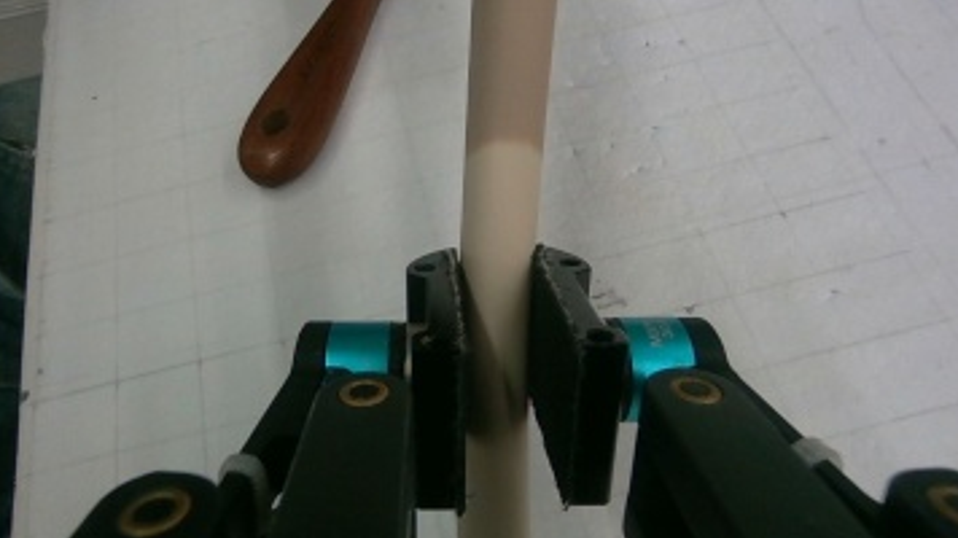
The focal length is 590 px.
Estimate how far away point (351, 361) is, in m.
0.077
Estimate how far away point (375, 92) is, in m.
0.193
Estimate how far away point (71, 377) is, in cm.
16.3
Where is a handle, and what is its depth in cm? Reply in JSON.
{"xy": [283, 135], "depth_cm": 17.3}
